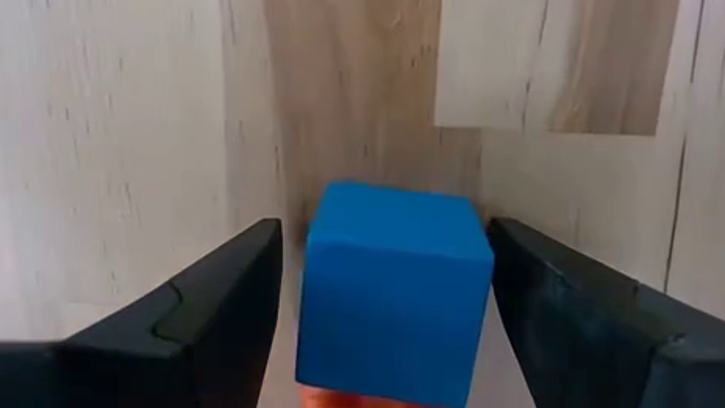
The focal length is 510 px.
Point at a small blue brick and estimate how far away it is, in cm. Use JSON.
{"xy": [397, 275], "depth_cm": 8.3}
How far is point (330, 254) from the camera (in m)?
0.083
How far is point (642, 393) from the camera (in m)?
0.061
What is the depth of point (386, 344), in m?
0.086
